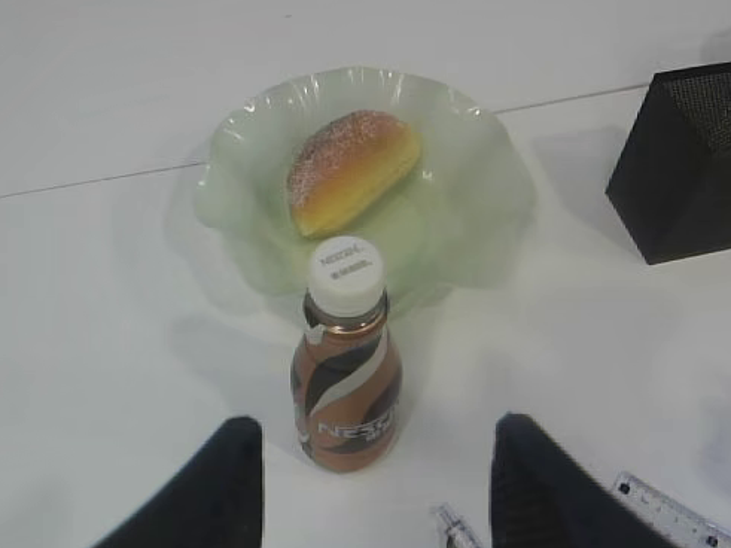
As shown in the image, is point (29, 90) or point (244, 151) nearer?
point (244, 151)

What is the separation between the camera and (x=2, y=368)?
17.74 inches

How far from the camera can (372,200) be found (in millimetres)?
495

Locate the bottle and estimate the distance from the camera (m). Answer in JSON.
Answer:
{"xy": [346, 374], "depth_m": 0.334}

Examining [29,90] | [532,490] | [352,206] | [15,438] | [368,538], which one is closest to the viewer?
[532,490]

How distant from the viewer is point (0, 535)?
393 millimetres

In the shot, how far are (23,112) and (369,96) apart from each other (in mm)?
278

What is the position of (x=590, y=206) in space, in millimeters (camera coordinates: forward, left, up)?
(540, -165, 50)

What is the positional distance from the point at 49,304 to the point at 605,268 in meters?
0.37

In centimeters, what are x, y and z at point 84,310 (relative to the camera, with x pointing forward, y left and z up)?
(47.7, 18.2, -2.4)

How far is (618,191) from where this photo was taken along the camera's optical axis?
527 millimetres

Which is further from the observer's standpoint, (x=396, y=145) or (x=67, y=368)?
(x=396, y=145)

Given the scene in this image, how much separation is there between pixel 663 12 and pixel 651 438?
430 millimetres

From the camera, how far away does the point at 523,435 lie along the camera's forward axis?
10.9 cm

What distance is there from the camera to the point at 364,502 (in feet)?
1.33

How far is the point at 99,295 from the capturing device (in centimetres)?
48.3

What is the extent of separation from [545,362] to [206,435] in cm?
21.3

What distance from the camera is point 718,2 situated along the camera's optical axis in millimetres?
689
